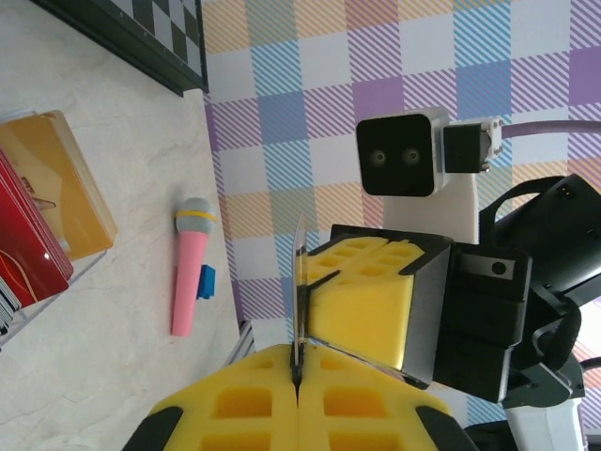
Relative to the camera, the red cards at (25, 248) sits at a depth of 19.7 cm.
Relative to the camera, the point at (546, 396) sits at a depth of 24.5 cm.
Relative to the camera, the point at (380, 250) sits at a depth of 16.0 cm.
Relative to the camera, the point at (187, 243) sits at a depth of 47.3 cm.
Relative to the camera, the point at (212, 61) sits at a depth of 68.4 cm.
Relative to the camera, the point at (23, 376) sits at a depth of 25.6 cm.
